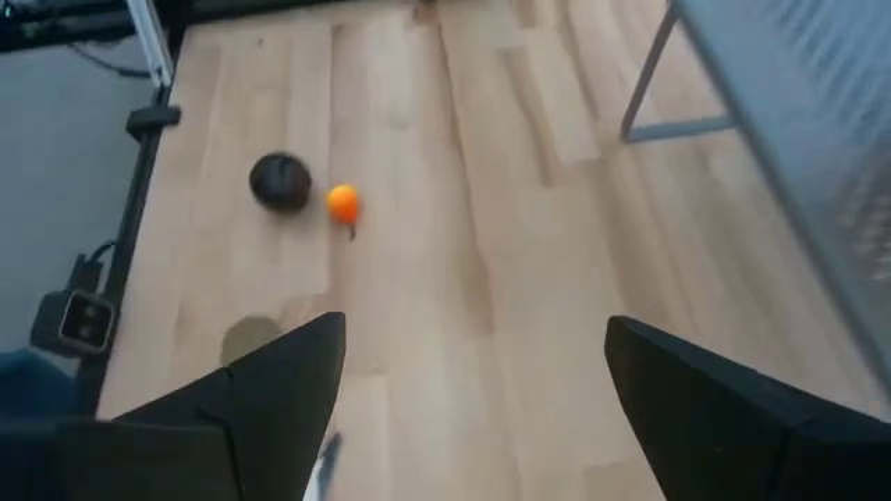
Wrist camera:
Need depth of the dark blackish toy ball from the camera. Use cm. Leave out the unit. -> 40.8
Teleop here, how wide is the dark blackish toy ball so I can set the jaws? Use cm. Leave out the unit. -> 5.4
